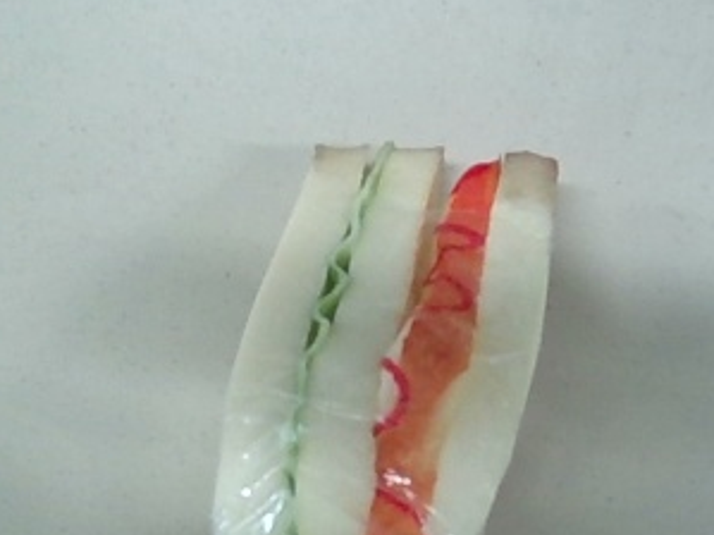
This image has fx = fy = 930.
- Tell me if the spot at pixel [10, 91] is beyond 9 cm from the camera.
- Yep
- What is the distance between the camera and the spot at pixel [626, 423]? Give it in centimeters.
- Approx. 21.9 cm
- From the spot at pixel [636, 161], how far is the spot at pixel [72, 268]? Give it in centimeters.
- Approx. 13.3 cm
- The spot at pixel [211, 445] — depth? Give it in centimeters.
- Approx. 22.7 cm
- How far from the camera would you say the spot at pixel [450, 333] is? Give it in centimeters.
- Approx. 14.1 cm
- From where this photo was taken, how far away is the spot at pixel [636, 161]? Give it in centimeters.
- Approx. 20.8 cm
